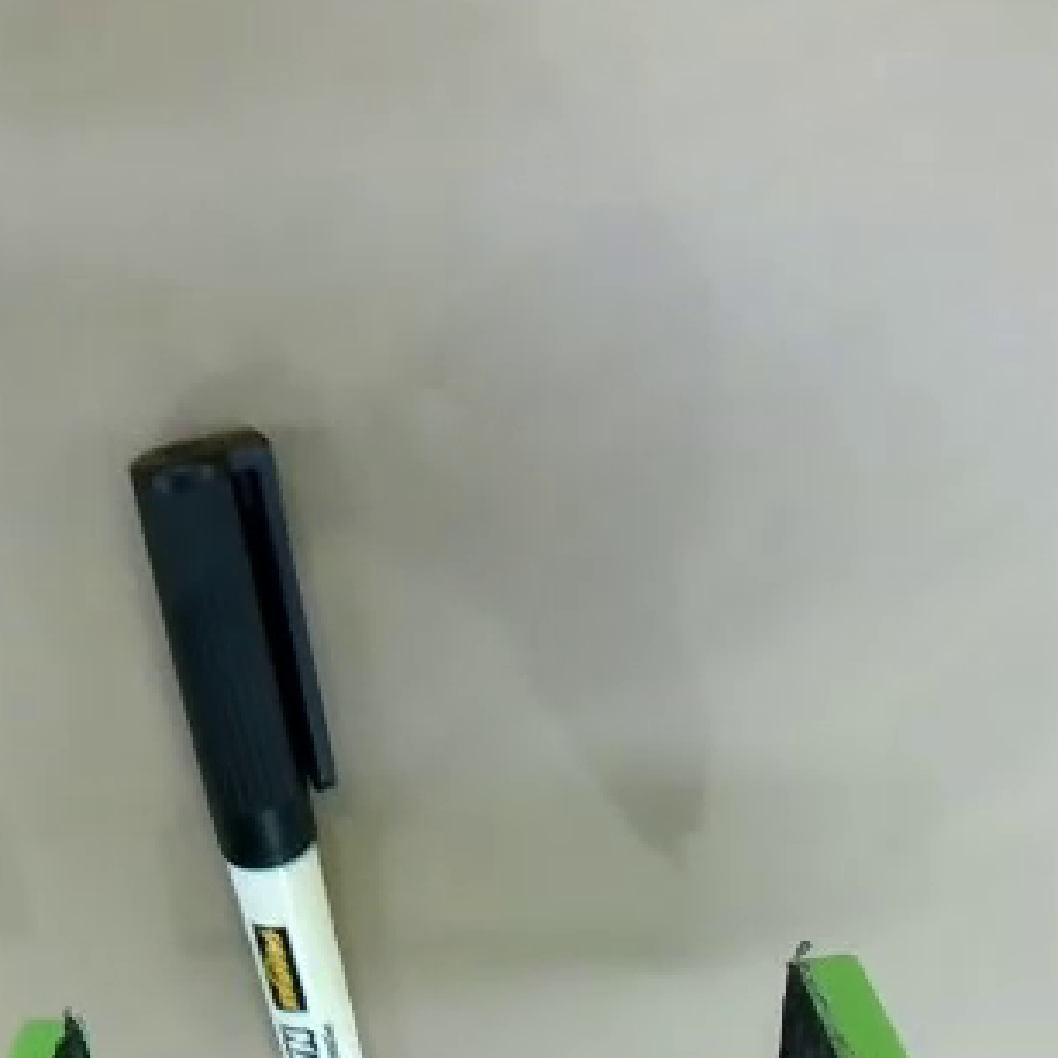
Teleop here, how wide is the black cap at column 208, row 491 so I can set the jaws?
Around 1.5 centimetres.

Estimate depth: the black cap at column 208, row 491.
Around 12.7 centimetres.

